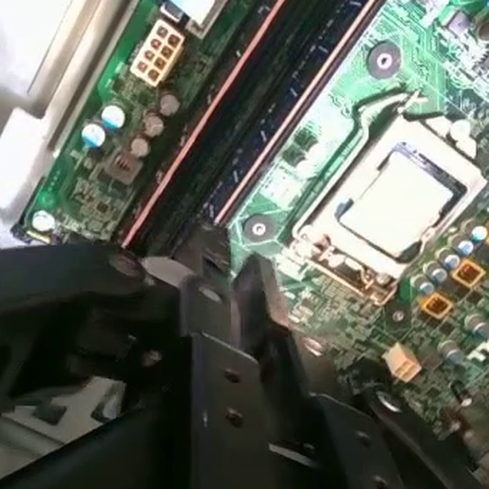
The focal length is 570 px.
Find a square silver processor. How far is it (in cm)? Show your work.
Pixel: (406, 184)
Edge pixels: (323, 269), (447, 142)
Span in the image = sqrt((447 - 323)**2 + (269 - 142)**2) = 177 px
Actual span ~ 6.6 cm
Distance from the camera = focal length * actual span / span in the image = 570 * 6.6 / 177 = 21.3 cm
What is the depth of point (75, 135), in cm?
20.7
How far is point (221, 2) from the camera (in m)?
0.179
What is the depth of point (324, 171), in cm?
21.6
